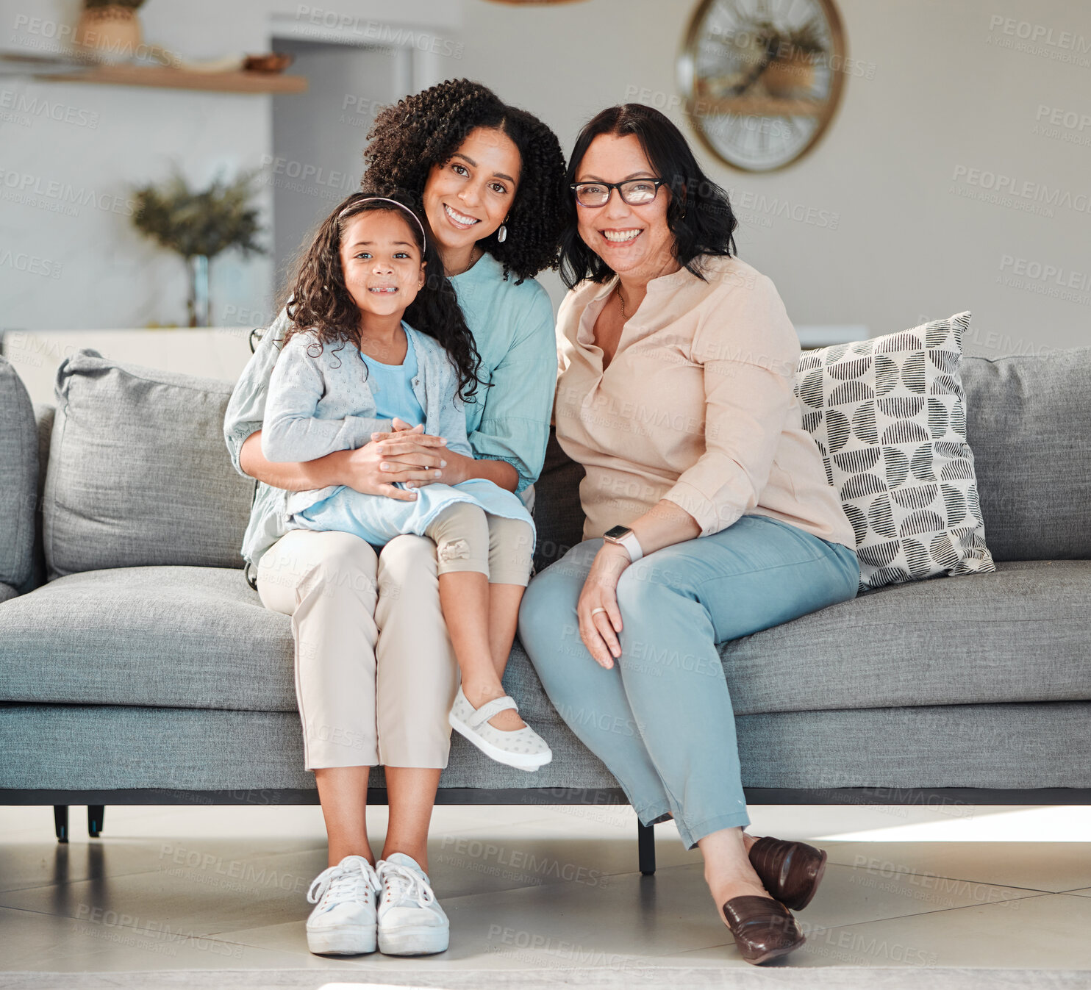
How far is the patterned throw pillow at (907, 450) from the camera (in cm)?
395.3
